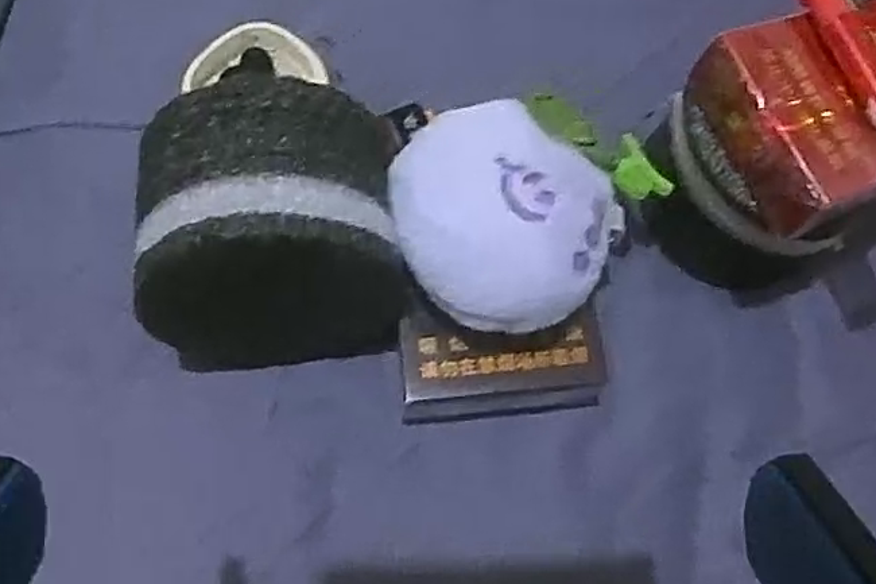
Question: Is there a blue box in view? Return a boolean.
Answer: False

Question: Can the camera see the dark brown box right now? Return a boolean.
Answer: True

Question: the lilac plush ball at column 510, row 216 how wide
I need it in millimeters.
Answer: 62

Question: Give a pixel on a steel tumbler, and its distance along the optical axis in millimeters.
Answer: Can't see any steel tumbler.

